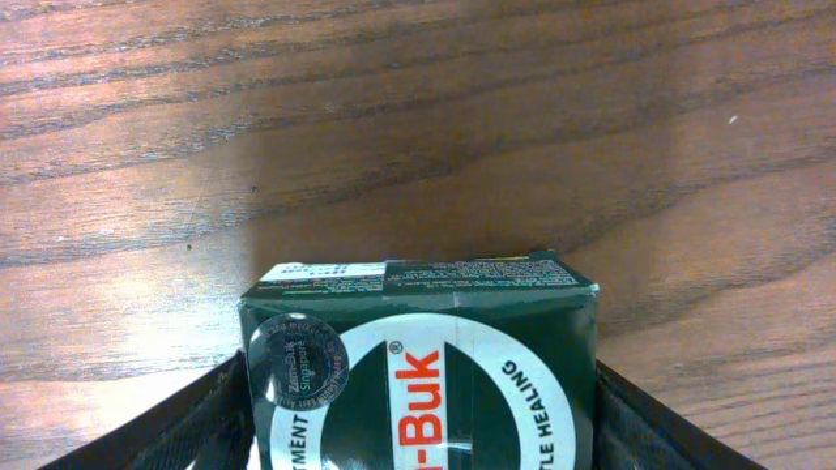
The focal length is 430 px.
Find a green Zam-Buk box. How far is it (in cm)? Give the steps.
Location: (422, 359)
Endpoints: (247, 360), (593, 360)
Apparent size = 593 - 247 = 346 px
Physical size ~ 6.0 cm
Depth = focal length * physical size / apparent size = 430 * 6.0 / 346 = 7.5 cm
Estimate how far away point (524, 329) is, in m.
0.071
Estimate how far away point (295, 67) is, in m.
0.087
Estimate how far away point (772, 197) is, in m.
0.095
